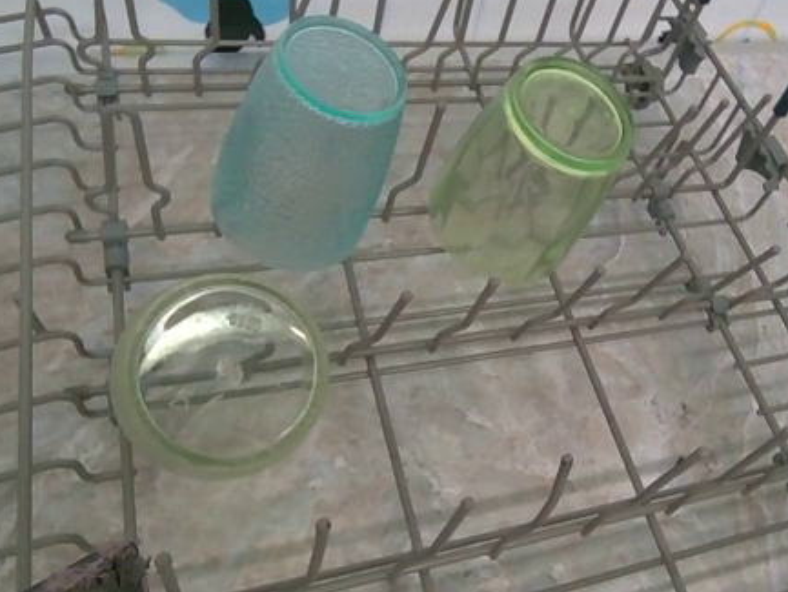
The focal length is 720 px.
If a robot misplaced the teal cup at (306, 139) onto the pale green cup at (534, 166)'s location, which direction in the image fixes it, right or left?
Left
If a finger tracing straight across the picture must touch the pale green cup at (534, 166) before the teal cup at (306, 139), does it start from the left or right?
Right
